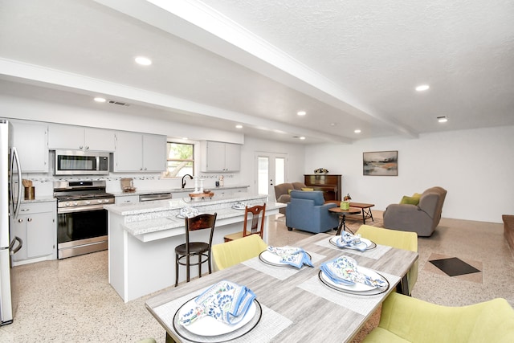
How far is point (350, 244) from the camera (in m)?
1.87
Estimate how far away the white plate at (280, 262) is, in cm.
157.5
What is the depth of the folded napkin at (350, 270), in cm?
130.7
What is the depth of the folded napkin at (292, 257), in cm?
154.1
